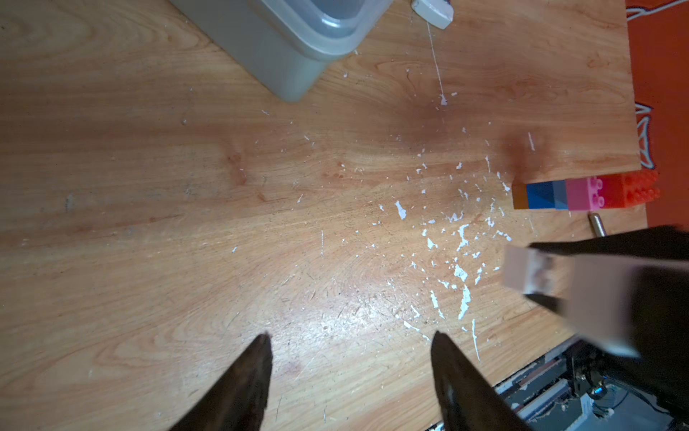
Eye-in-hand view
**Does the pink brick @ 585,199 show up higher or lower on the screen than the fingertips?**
higher

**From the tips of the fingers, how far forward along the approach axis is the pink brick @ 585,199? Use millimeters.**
158mm

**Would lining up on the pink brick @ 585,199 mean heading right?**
yes

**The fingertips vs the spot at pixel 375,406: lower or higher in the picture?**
higher

